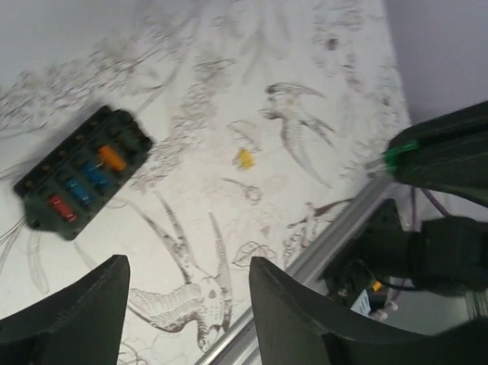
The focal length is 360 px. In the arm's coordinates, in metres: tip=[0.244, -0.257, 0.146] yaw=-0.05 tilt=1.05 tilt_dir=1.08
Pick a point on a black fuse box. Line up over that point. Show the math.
Black fuse box: at (65, 190)
Going straight down, the gripper lands at: (68, 248)
Gap right in the image ≈ -0.012 m
Gap up in the image ≈ 0.039 m
Image right, in the arm's axes = (cos(yaw), sin(yaw)) = (cos(-0.05), sin(-0.05)) = (0.999, -0.050)
Image up, in the arm's axes = (-sin(yaw), cos(yaw)) = (0.050, 0.999)
Move = gap right * image right + gap up * image up = -0.012 * (0.999, -0.050) + 0.039 * (0.050, 0.999) = (-0.010, 0.040) m
Target = tip + move = (0.244, -0.257) + (-0.010, 0.040) = (0.234, -0.217) m
Length of the move = sqrt((-0.010)^2 + 0.040^2) = 0.041 m
Already lined up (within 0.02 m)? 0.041 >= 0.02, so no
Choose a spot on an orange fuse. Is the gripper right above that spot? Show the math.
Orange fuse: at (110, 157)
Going straight down, the gripper lands at: (68, 248)
Gap right in the image ≈ 0.016 m
Gap up in the image ≈ 0.062 m
Image right, in the arm's axes = (cos(yaw), sin(yaw)) = (cos(-0.05), sin(-0.05)) = (0.999, -0.050)
Image up, in the arm's axes = (-sin(yaw), cos(yaw)) = (0.050, 0.999)
Move = gap right * image right + gap up * image up = 0.016 * (0.999, -0.050) + 0.062 * (0.050, 0.999) = (0.019, 0.061) m
Target = tip + move = (0.244, -0.257) + (0.019, 0.061) = (0.263, -0.196) m
Length of the move = sqrt(0.019^2 + 0.061^2) = 0.064 m
Lined up (within 0.02 m)? 0.064 >= 0.02, so no
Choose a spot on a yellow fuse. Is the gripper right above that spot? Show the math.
Yellow fuse: at (244, 157)
Going straight down, the gripper lands at: (68, 248)
Gap right in the image ≈ 0.176 m
Gap up in the image ≈ 0.087 m
Image right, in the arm's axes = (cos(yaw), sin(yaw)) = (cos(-0.05), sin(-0.05)) = (0.999, -0.050)
Image up, in the arm's axes = (-sin(yaw), cos(yaw)) = (0.050, 0.999)
Move = gap right * image right + gap up * image up = 0.176 * (0.999, -0.050) + 0.087 * (0.050, 0.999) = (0.180, 0.078) m
Target = tip + move = (0.244, -0.257) + (0.180, 0.078) = (0.424, -0.179) m
Length of the move = sqrt(0.180^2 + 0.078^2) = 0.196 m
Lined up (within 0.02 m)? 0.196 >= 0.02, so no
